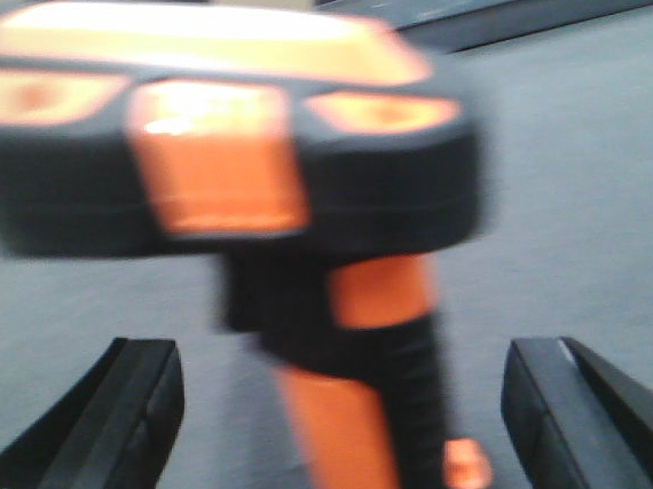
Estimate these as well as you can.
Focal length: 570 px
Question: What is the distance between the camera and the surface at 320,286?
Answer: 5 in

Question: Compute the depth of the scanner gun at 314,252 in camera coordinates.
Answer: 4 in

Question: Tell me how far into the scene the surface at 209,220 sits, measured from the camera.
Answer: 4 in

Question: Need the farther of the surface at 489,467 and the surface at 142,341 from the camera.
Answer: the surface at 489,467

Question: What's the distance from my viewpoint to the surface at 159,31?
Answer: 5 in

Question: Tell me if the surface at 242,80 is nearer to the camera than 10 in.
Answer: yep

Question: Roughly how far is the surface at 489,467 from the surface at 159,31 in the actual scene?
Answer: 7 in

